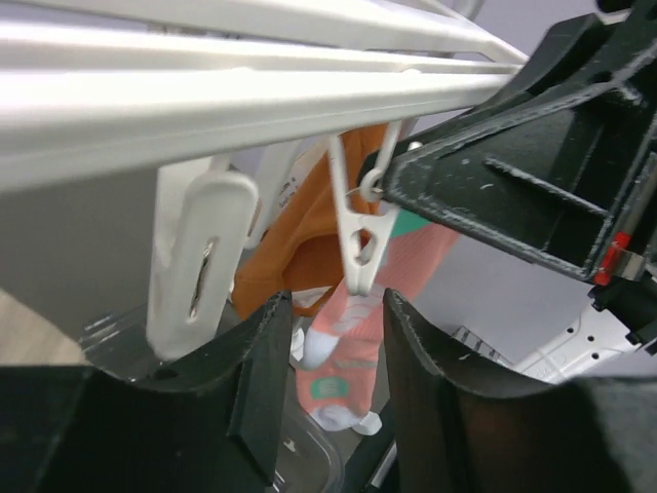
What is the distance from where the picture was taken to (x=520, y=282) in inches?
28.21

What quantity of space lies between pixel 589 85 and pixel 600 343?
40.6 cm

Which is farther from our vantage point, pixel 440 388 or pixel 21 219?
pixel 21 219

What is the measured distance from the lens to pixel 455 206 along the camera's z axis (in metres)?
0.129

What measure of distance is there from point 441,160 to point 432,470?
0.087m

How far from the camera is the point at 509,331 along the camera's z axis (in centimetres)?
76.9

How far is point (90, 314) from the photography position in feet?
1.799

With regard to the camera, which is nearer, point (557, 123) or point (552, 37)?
point (557, 123)

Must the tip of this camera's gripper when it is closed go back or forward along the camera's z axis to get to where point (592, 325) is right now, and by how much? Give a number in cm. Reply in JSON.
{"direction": "forward", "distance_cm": 29.6}

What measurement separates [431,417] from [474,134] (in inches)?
3.59

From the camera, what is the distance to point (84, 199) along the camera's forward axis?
69.2 centimetres

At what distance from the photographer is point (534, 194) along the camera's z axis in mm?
136

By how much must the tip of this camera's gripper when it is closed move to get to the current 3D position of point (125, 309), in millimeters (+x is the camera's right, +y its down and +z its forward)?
(-289, 68, 422)

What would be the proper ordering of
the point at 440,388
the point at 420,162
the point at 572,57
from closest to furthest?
the point at 440,388
the point at 420,162
the point at 572,57

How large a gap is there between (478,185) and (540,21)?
0.561 meters

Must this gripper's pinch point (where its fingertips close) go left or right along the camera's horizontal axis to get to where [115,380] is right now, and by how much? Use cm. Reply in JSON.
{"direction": "left", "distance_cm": 2.2}

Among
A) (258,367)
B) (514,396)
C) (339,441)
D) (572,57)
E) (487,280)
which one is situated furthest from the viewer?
(487,280)

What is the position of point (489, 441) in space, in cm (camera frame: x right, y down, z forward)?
(2.0, 2.4, 5.0)

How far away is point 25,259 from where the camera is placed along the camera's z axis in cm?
57.2

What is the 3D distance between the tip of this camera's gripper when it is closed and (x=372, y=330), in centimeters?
23.4

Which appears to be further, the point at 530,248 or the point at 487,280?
the point at 487,280

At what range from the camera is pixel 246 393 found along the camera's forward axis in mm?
76

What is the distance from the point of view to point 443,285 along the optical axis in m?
0.790

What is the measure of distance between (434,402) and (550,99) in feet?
0.363

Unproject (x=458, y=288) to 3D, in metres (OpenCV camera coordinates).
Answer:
(0.250, 0.078, 0.779)

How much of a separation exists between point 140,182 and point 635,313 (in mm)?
802

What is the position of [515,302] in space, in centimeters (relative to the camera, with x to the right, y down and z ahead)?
(34.4, 10.0, 73.7)
